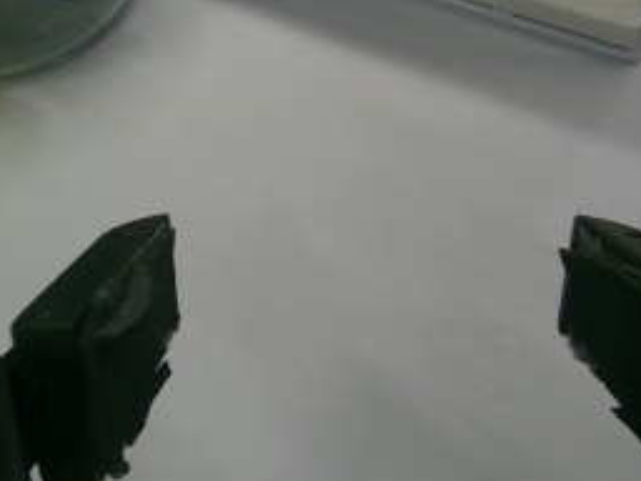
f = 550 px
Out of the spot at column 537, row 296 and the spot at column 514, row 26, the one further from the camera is the spot at column 514, row 26.
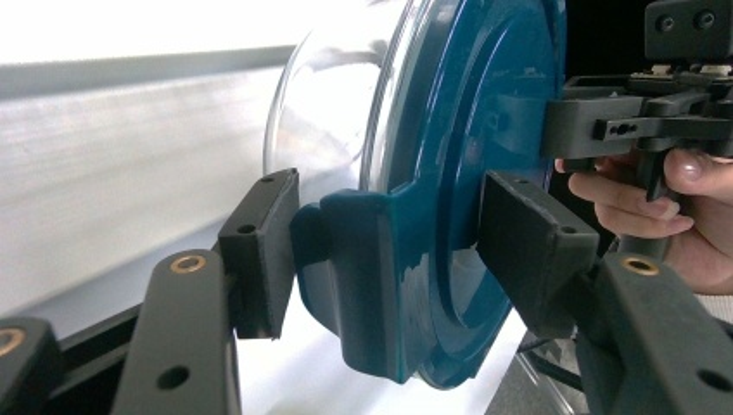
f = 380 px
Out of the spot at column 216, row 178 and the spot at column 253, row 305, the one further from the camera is the spot at column 216, row 178.
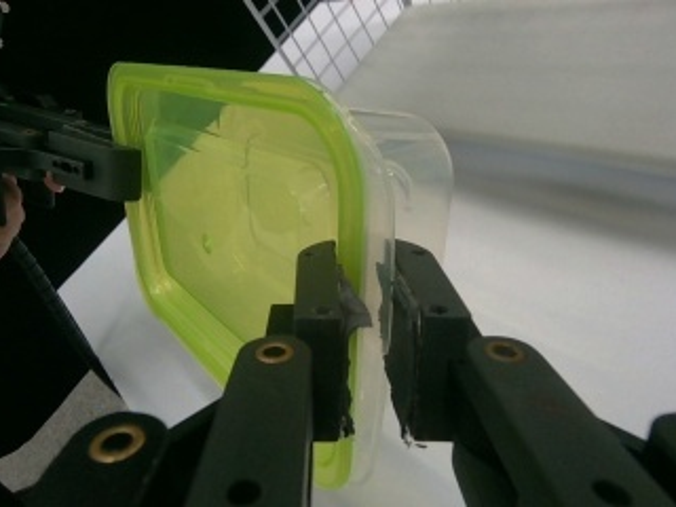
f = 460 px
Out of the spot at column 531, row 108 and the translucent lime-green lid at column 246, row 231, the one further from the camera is the spot at column 531, row 108.
